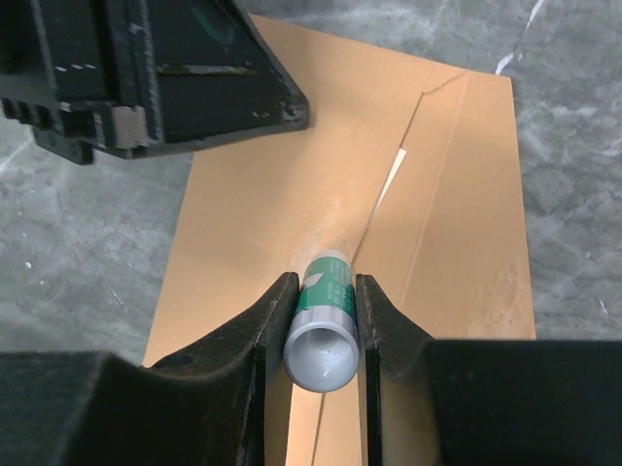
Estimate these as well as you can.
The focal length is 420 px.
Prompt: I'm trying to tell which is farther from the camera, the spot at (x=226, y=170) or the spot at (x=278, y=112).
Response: The spot at (x=226, y=170).

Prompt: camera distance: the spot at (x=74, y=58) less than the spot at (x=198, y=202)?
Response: Yep.

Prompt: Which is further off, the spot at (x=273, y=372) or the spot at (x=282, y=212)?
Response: The spot at (x=282, y=212).

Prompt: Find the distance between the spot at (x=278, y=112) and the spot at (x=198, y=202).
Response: About 0.062 m.

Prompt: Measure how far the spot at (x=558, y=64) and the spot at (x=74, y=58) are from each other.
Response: About 0.179 m.

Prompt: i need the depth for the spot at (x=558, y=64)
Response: About 0.172 m.

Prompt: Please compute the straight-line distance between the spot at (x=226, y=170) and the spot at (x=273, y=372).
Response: About 0.121 m.

